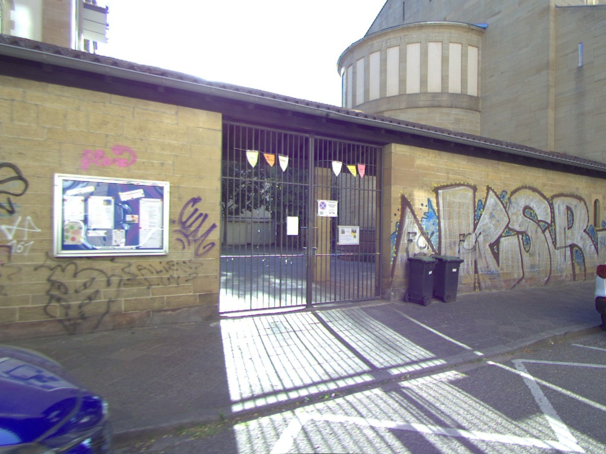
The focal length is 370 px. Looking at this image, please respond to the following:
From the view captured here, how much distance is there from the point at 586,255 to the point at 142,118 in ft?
42.1

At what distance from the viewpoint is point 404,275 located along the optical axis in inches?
305

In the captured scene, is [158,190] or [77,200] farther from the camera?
[158,190]

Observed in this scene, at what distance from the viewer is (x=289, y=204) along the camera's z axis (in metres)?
29.3

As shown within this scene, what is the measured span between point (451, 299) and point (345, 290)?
7.47 feet

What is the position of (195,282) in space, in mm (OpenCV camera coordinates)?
(-1628, 805, 5773)

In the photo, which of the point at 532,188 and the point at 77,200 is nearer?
the point at 77,200

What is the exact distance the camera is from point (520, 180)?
9.61 meters

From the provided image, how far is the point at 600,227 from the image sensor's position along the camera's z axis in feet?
38.3

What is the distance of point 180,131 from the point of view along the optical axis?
5.66 metres

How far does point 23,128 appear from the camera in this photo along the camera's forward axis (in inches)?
191

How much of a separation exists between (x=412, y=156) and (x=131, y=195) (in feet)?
17.8

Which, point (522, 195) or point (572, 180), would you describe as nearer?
point (522, 195)

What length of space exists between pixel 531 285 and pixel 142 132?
980 cm

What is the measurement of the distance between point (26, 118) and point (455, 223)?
7.97m

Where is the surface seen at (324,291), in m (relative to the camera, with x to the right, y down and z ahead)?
(0.49, 1.38, 8.23)

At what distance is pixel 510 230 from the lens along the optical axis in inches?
371

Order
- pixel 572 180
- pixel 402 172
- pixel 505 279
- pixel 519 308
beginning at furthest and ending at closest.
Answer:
pixel 572 180 → pixel 505 279 → pixel 402 172 → pixel 519 308

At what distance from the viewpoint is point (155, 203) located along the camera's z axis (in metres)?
5.56

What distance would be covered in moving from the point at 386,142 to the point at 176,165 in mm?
4215

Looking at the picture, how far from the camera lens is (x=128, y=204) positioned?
17.8 feet

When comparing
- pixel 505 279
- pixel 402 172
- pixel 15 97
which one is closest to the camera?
pixel 15 97

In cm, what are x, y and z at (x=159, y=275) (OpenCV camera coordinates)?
(-209, 69, 559)
